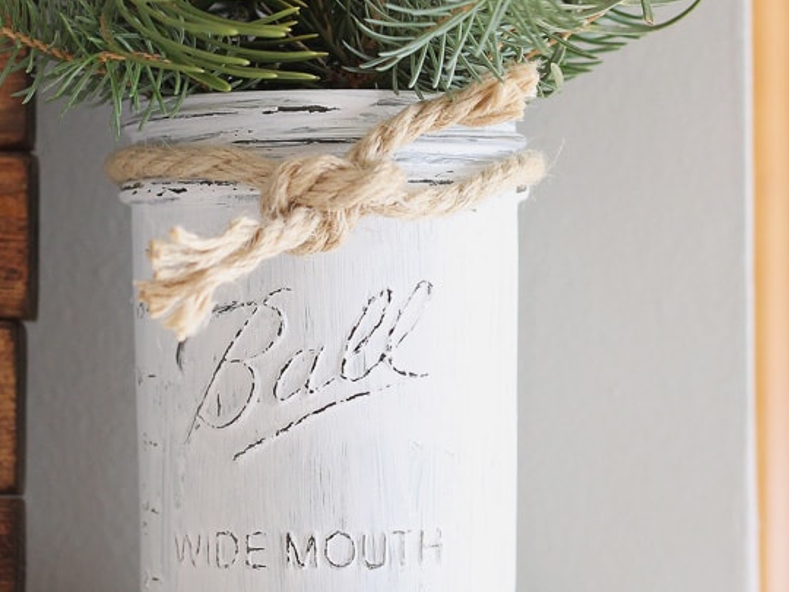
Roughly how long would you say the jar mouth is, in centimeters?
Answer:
8 centimeters
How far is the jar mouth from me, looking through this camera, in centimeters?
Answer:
46 centimeters
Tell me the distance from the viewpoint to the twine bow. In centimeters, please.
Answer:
45 centimeters
